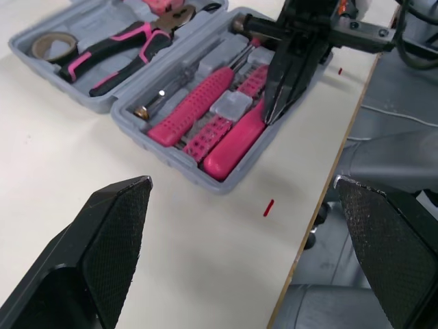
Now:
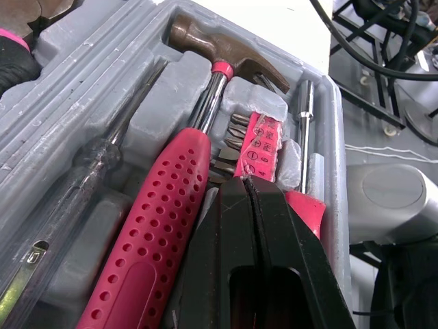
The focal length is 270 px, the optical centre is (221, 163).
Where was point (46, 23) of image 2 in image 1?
[177, 28]
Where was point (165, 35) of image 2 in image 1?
[229, 27]
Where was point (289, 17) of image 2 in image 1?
hidden
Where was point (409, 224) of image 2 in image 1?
out of view
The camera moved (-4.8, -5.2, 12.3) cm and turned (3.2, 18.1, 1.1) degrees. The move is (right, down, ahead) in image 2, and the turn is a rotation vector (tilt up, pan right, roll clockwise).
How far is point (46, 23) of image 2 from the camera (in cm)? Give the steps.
Same point in image 1: (177, 28)
Lens distortion: small
With the camera's turn undone = (177, 28) rotated by (-3.2, -18.1, -1.1) degrees = (81, 35)
Parallax in x = 81 − 46 = 35 px
Pixels from centre = 81 − 221 = -140 px
Depth = (focal length × move right − pixels from centre × move ahead) ÷ parallax = (270 × (-4.8) − (-140) × 12.3) ÷ 35 = (-1296 − (-1722)) ÷ 35 = 426 ÷ 35 = 12.2 cm
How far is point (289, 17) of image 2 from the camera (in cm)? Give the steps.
Same point in image 1: hidden, so can't triangulate
Depth by eye ≈ 24.5 cm
